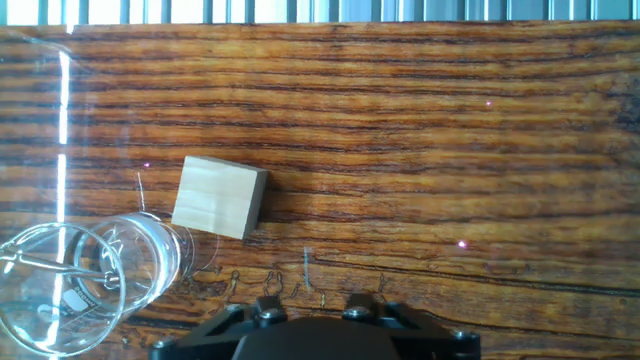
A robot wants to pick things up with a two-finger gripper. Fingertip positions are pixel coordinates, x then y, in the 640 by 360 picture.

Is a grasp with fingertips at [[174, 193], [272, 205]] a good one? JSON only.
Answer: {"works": true}

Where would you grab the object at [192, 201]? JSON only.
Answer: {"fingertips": [[210, 237], [232, 154]]}

